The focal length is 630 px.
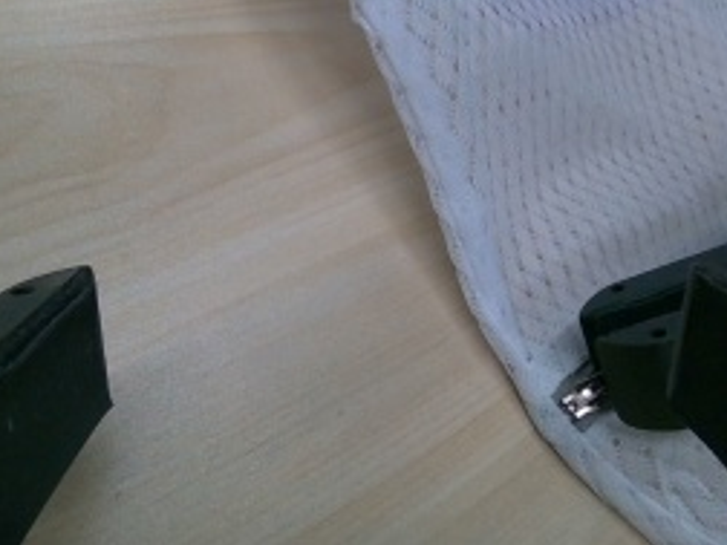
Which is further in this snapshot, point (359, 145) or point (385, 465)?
point (359, 145)

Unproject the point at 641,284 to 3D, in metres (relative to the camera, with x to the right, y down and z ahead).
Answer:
(0.067, 0.003, 0.156)

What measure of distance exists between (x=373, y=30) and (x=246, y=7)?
0.044 meters

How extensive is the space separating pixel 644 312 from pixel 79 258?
126 mm

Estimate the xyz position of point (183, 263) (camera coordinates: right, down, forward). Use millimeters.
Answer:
(-39, -2, 134)

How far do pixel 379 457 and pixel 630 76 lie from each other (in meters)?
0.161

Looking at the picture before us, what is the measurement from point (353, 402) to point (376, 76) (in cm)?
9.6

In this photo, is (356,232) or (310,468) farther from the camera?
(356,232)

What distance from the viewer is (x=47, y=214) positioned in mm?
126

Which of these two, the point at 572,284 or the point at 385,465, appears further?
the point at 572,284

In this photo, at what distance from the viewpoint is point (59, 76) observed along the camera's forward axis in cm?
14.0

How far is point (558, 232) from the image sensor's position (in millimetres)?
175

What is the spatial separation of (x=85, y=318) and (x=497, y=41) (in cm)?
14.8

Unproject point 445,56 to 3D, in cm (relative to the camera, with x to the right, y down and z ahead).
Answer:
(2.1, -5.7, 16.3)

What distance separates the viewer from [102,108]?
14.1 cm

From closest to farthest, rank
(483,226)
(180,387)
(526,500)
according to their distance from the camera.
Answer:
(180,387) → (526,500) → (483,226)

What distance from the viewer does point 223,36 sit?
6.49 inches

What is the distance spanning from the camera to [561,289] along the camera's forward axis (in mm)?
169

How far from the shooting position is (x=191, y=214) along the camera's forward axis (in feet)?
0.456

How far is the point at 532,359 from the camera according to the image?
15.6 centimetres

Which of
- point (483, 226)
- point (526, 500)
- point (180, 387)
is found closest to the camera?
point (180, 387)

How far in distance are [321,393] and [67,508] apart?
2.07 inches

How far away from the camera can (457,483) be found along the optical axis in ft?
0.452
